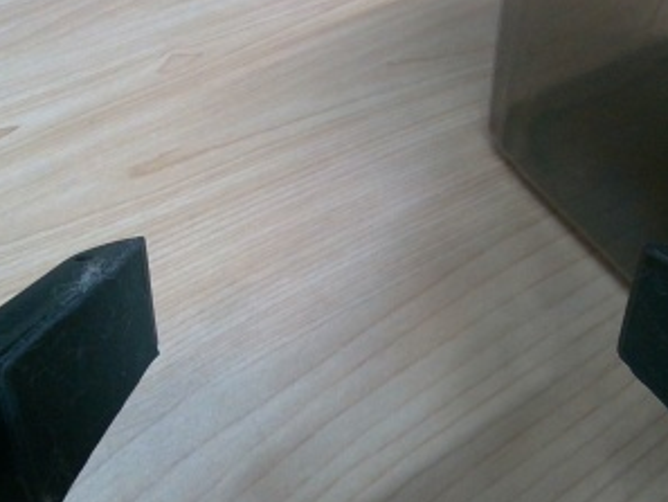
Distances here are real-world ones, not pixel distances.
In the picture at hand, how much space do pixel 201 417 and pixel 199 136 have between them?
111mm

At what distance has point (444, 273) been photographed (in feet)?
0.506

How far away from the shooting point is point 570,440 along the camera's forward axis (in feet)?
0.411

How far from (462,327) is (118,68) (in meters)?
0.191

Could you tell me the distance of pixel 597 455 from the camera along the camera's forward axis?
0.123m

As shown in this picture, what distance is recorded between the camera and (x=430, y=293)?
5.93 inches

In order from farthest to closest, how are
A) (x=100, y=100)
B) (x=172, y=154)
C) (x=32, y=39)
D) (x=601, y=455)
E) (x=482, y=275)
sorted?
(x=32, y=39) → (x=100, y=100) → (x=172, y=154) → (x=482, y=275) → (x=601, y=455)

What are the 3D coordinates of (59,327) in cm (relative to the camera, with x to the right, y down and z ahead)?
(-3.5, 1.0, 6.3)

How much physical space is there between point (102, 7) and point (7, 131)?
9.3cm

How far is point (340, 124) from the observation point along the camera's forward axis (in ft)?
0.638

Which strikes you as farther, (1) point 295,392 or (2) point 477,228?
(2) point 477,228

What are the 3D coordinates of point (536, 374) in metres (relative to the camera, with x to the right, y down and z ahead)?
(0.056, 0.034, 0.135)

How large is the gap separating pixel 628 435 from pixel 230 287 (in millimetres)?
119

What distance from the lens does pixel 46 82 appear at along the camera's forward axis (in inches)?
8.74

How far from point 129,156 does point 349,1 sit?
0.446 feet

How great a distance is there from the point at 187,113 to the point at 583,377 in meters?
0.174

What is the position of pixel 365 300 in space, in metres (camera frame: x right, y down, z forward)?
(0.010, 0.015, 0.151)

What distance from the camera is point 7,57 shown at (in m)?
0.234

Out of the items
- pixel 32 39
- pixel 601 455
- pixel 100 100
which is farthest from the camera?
pixel 32 39

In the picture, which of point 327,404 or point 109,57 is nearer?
point 327,404

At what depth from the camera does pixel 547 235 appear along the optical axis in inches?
6.27

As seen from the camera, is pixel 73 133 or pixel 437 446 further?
pixel 73 133

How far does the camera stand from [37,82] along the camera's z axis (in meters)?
0.222
